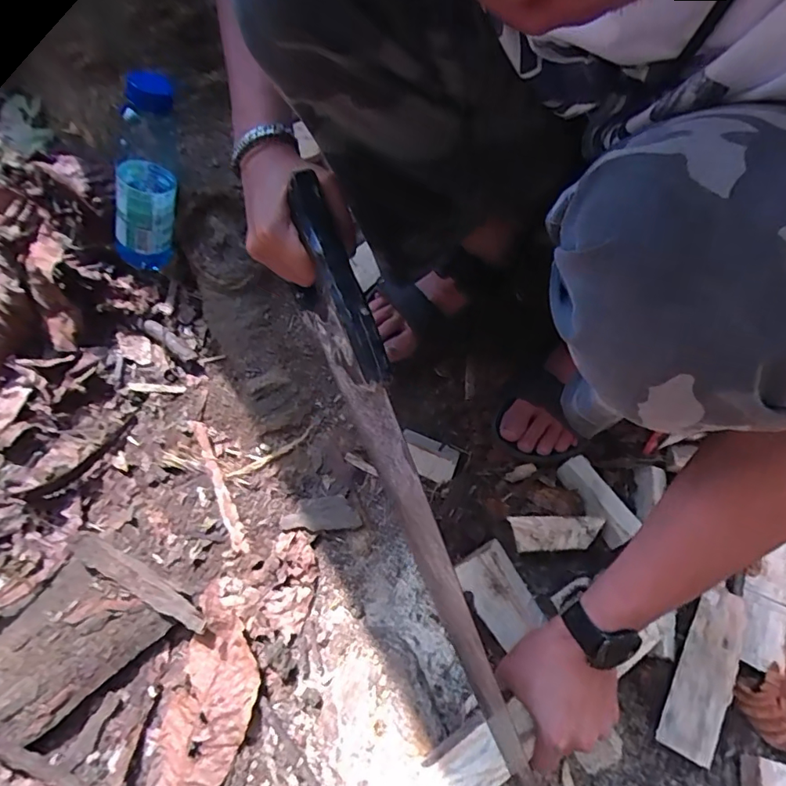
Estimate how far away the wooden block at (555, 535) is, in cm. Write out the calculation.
Opposite edges: (511, 528), (604, 523)
Real size ≈ 9.8 cm
Size in the image = √((604 - 511)² + (528 - 523)²) = 93 px
Focal length ≈ 520 px
Depth = focal length · real size / size in the image = 520 · 9.8 / 93 = 54.8 cm
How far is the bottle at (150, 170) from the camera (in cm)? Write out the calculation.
Opposite edges: (146, 70), (146, 270)
Real size ≈ 22.7 cm
Size in the image = 270 - 70 = 200 px
Depth = focal length · real size / size in the image = 520 · 22.7 / 200 = 59.0 cm
